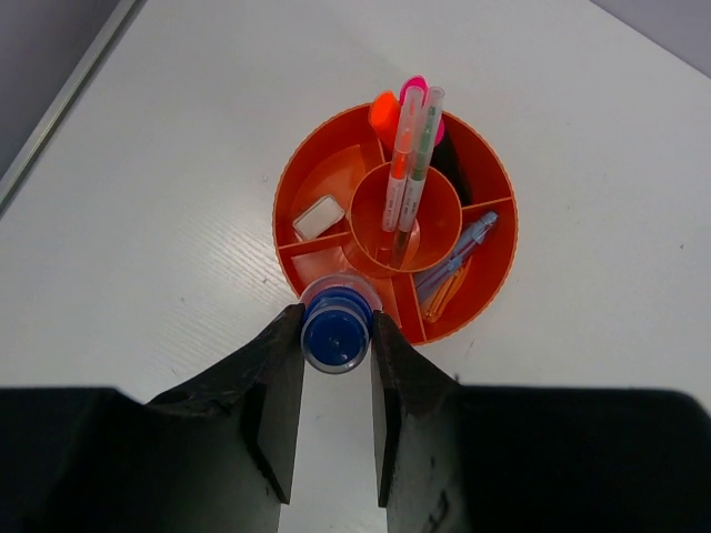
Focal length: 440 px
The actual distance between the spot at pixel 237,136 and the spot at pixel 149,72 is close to 3 inches.
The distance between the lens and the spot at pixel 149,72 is 14 inches.
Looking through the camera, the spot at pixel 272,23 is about 14 inches away.
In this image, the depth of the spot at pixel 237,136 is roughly 14 inches.
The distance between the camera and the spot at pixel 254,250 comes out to 14 inches.
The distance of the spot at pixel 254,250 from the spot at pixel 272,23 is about 7 inches.
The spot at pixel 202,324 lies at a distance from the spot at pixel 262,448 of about 11 inches.
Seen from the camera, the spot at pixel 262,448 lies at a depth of 3 inches.
